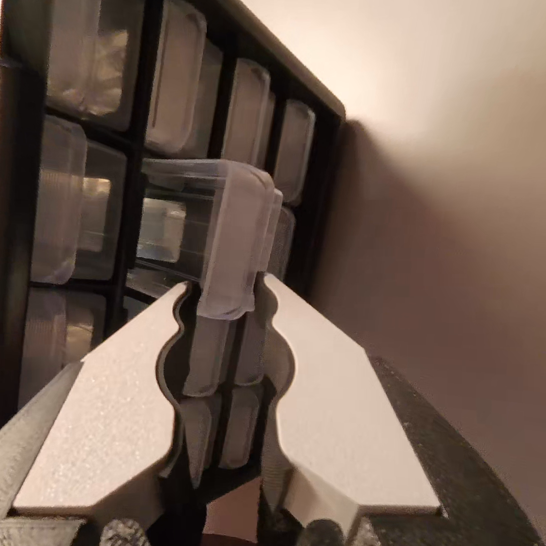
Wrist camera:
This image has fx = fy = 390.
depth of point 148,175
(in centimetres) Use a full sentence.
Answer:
The distance from the camera to point 148,175 is 17.2 cm.
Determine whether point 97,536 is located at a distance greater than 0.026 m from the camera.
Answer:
Yep
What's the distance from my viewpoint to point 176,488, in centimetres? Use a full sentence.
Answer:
Point 176,488 has a depth from the camera of 6.7 cm.
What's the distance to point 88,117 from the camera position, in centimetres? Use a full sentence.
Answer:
Measured from the camera, point 88,117 is 14.3 cm away.
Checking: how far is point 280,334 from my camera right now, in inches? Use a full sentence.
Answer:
Relative to the camera, point 280,334 sits at a depth of 4.1 in.
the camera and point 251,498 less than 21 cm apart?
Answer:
Nope
